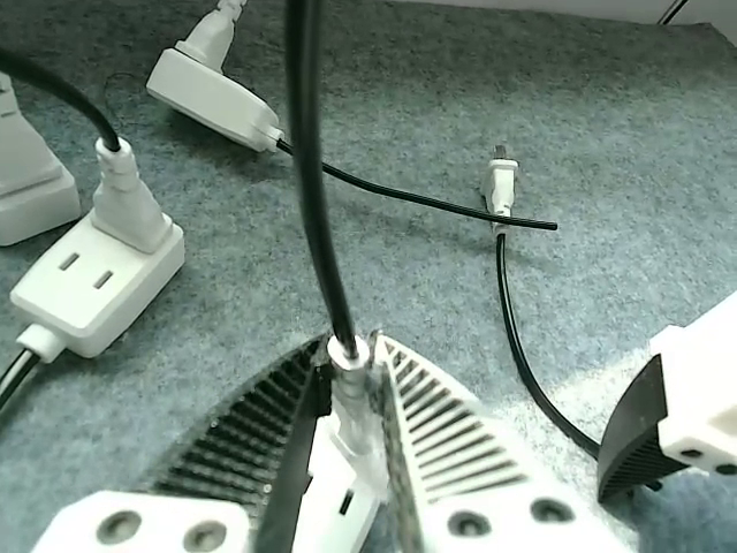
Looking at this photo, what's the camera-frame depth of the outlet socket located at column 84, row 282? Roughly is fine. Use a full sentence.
The distance from the camera to the outlet socket located at column 84, row 282 comes out to 157 millimeters.
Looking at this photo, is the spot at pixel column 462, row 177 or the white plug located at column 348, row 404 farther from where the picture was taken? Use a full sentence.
Between the spot at pixel column 462, row 177 and the white plug located at column 348, row 404, the one lying at greater depth is the spot at pixel column 462, row 177.
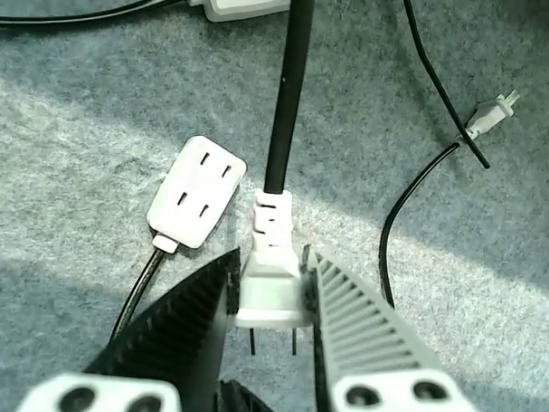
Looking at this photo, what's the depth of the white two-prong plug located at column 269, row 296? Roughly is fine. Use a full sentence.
The distance from the camera to the white two-prong plug located at column 269, row 296 comes out to 125 millimeters.
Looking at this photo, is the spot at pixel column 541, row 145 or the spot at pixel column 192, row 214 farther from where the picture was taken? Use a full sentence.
Between the spot at pixel column 541, row 145 and the spot at pixel column 192, row 214, the one lying at greater depth is the spot at pixel column 541, row 145.
